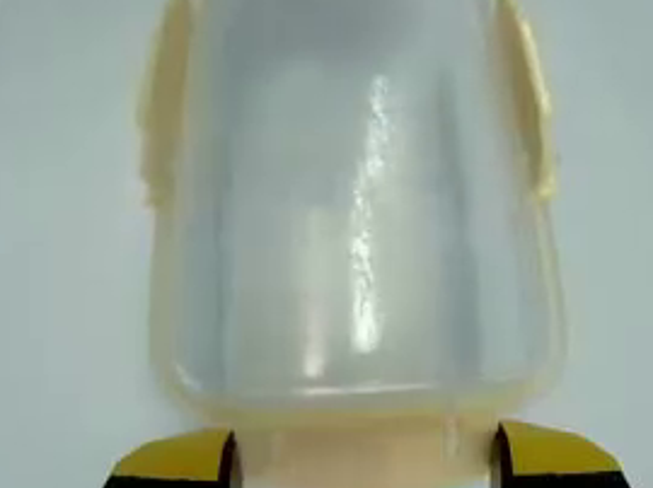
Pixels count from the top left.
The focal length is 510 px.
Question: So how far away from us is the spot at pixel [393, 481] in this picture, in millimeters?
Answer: 111

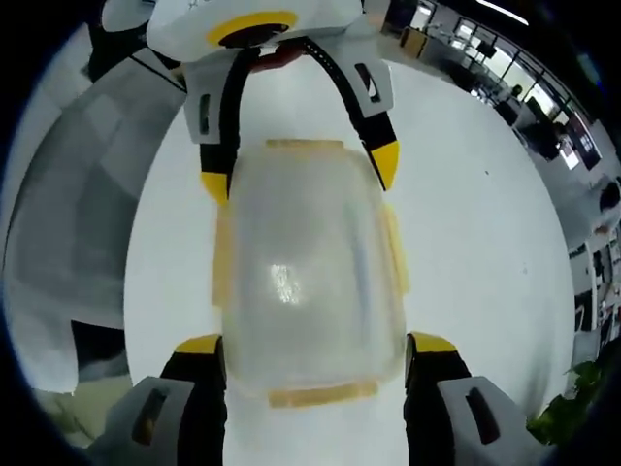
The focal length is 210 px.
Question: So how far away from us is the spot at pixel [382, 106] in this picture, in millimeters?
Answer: 98

